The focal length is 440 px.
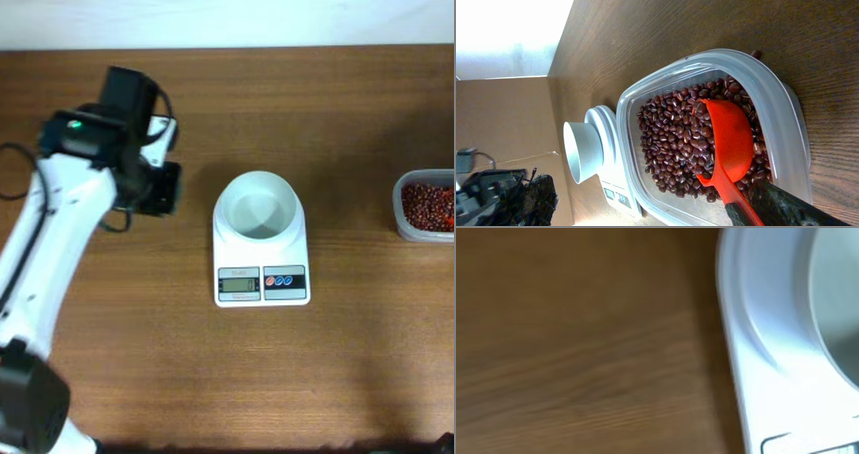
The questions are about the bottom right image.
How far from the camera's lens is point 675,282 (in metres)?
0.255

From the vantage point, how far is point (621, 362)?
0.257 m

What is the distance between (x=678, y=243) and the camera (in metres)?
0.252

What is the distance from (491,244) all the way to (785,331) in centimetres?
16.4

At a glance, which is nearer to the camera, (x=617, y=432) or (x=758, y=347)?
(x=758, y=347)

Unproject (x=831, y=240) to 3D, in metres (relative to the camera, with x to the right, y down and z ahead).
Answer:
(0.085, -0.049, 0.219)

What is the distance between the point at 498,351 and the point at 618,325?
7.1 cm

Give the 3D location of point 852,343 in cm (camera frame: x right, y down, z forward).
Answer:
(10.1, 0.2, 22.8)

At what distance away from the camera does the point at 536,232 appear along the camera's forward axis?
24.3cm

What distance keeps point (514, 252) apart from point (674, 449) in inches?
5.86

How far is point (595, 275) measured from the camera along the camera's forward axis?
249mm

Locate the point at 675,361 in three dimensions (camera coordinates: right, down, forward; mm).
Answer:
(11, 12, 261)

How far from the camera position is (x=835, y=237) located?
0.717 feet

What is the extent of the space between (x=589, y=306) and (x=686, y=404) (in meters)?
0.083

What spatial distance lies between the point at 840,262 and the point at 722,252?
2.31 inches

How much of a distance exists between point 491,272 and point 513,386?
65 millimetres

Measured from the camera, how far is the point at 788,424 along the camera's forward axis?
251mm

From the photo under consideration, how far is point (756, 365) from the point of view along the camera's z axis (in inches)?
9.51

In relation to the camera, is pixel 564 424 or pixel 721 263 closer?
pixel 721 263

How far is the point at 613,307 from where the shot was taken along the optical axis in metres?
0.253
